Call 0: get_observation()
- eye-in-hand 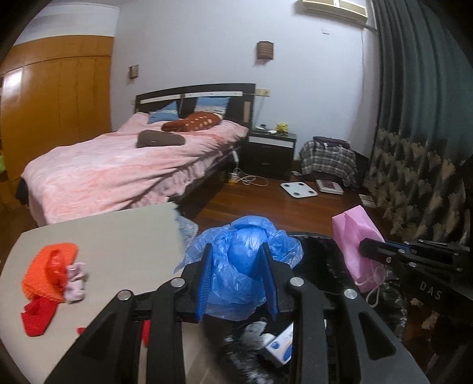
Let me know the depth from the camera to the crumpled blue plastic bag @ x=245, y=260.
0.1 m
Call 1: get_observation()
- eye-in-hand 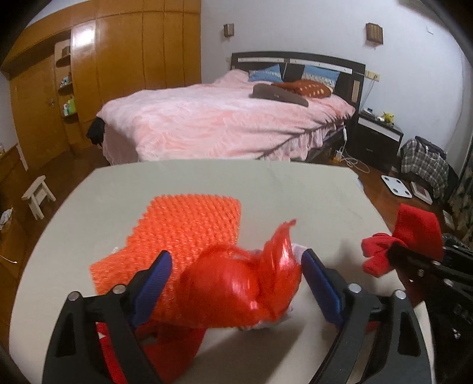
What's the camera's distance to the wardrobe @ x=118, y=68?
1.7 m
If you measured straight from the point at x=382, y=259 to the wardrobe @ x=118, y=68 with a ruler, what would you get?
3.1 m
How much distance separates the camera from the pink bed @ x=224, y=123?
0.5 m
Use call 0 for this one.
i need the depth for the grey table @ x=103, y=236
0.3 m
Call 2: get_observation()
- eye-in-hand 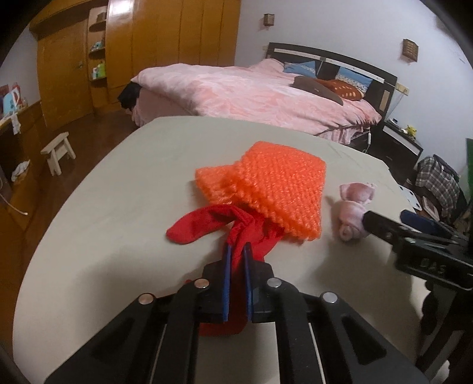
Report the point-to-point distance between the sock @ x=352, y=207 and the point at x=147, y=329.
0.2 m
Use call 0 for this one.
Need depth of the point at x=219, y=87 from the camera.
1.9 m
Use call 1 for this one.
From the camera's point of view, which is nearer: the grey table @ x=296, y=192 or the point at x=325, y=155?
the grey table @ x=296, y=192
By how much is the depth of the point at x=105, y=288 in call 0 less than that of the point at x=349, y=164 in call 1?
1.1 m
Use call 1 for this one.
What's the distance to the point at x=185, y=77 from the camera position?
2.6 m
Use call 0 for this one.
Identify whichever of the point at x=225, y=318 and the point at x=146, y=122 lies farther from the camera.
the point at x=146, y=122
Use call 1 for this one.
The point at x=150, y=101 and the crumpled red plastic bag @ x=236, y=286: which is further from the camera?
the point at x=150, y=101
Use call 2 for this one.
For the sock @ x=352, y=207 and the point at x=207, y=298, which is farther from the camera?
the sock @ x=352, y=207
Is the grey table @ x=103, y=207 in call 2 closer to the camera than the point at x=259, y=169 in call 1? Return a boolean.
true
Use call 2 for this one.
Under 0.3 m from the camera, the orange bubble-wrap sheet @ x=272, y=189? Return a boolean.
true
